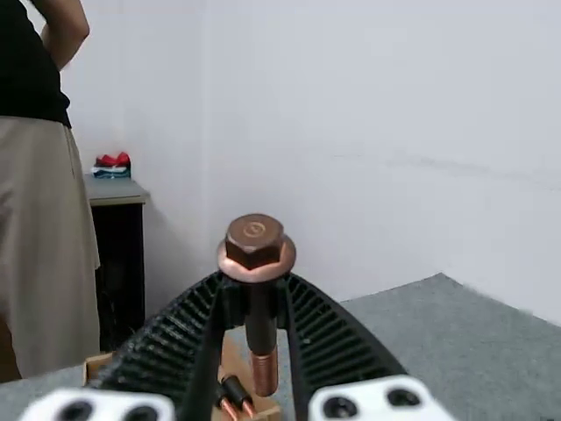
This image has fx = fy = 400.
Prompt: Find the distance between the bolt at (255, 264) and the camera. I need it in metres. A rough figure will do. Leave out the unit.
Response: 0.12

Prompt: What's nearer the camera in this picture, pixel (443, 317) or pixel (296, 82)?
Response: pixel (443, 317)

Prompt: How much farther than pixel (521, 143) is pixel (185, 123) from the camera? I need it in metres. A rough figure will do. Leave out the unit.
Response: 0.99

